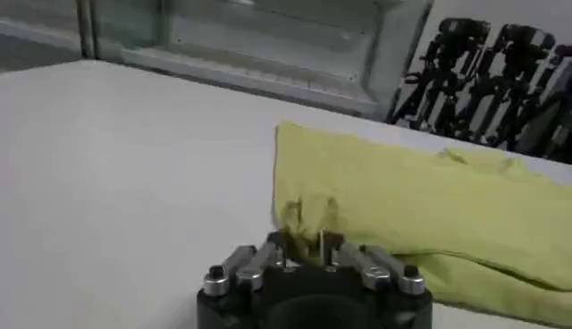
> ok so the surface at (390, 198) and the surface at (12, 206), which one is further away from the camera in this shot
I think the surface at (390, 198).
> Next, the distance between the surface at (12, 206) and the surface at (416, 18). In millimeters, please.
The distance is about 986 millimetres.
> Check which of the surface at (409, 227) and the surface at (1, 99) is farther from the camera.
The surface at (1, 99) sits farther back.
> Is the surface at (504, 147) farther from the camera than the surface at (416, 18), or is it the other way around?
Probably the surface at (504, 147).
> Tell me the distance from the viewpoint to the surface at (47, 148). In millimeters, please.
Around 276 millimetres.
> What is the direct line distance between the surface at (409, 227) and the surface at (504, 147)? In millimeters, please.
Around 1357 millimetres.
